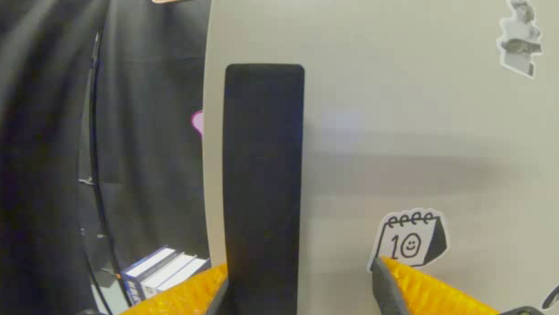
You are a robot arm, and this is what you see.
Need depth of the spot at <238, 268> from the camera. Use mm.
Approximately 112mm.
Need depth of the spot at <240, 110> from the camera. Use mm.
Approximately 101mm.
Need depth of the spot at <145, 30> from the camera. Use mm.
Approximately 669mm.
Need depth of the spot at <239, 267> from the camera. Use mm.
Approximately 112mm.
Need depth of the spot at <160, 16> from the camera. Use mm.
Approximately 657mm.
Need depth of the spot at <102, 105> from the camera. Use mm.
Approximately 699mm.
